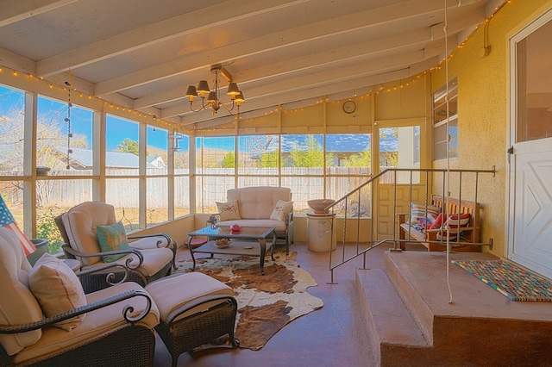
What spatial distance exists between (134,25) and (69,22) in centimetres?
49

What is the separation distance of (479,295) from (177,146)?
16.3ft

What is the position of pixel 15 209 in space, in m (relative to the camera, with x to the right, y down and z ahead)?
(-2.46, 0.25, 2.74)

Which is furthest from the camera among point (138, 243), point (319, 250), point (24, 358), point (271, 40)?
point (319, 250)

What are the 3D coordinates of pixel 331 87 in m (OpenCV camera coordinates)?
(1.02, -1.76, 5.32)

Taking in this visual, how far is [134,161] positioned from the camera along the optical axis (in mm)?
4488

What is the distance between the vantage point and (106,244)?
296 cm

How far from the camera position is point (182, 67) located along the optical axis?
3.30 m

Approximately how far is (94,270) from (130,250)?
44cm

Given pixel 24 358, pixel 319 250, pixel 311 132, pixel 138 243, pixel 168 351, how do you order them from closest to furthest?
pixel 24 358 → pixel 168 351 → pixel 138 243 → pixel 319 250 → pixel 311 132

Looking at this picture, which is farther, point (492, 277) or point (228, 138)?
point (228, 138)

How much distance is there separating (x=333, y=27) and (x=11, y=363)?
3557 mm

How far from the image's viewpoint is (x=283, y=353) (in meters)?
2.13

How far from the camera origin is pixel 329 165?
19.2ft

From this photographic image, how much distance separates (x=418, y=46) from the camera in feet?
13.9

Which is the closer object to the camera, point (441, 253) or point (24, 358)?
point (24, 358)

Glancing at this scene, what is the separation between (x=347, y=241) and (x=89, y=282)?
4.41 meters

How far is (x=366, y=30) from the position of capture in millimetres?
3498

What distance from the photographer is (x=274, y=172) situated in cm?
604

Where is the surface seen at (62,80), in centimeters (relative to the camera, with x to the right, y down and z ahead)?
(-231, -112, 315)

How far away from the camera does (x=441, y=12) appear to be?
3264 mm

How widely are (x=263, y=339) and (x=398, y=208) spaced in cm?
413

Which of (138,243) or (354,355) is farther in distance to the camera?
(138,243)
